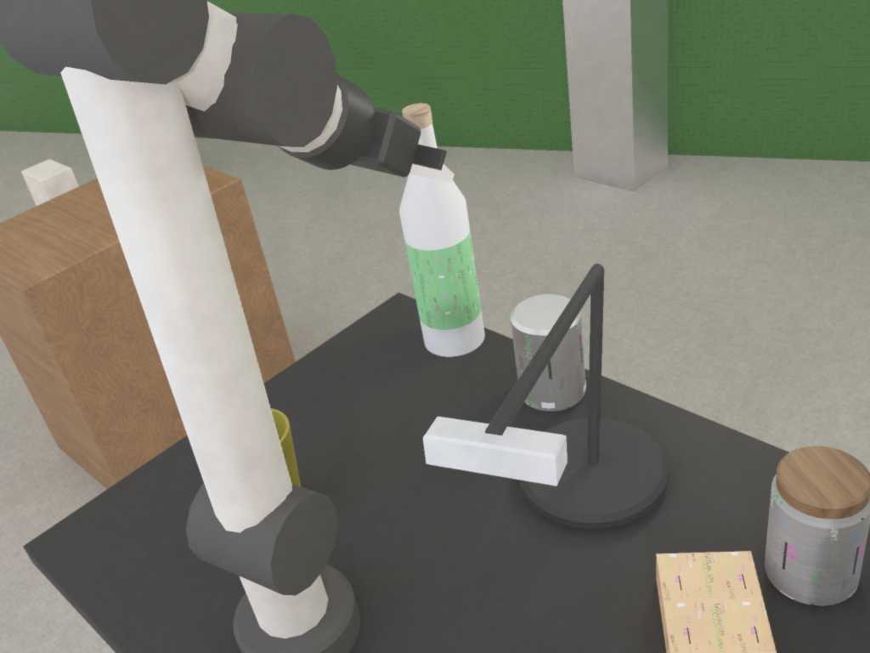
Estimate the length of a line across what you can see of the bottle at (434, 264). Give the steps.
Real span ≈ 7.2 cm
Endpoints: (411, 268), (473, 259)
Apparent span = √((473 − 411)² + (268 − 259)²) = 63 px
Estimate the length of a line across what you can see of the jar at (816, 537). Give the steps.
Real span ≈ 13.0 cm
Endpoints: (811, 604), (825, 446)
Apparent span = √((825 − 811)² + (604 − 446)²) = 159 px
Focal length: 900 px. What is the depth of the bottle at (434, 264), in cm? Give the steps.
Distance = focal length × real span ÷ apparent span = 900 × 7.2 ÷ 63 = 102.9 cm
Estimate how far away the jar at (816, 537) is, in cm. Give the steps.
Distance = focal length × real span ÷ apparent span = 900 × 13.0 ÷ 159 = 73.6 cm
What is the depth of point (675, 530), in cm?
82.1
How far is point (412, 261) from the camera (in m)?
1.03
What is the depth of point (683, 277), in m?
2.59
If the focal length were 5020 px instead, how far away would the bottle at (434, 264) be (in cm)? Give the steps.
Distance = focal length × real span ÷ apparent span = 5020 × 7.2 ÷ 63 = 573.7 cm
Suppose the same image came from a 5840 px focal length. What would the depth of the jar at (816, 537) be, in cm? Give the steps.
Distance = focal length × real span ÷ apparent span = 5840 × 13.0 ÷ 159 = 477.5 cm
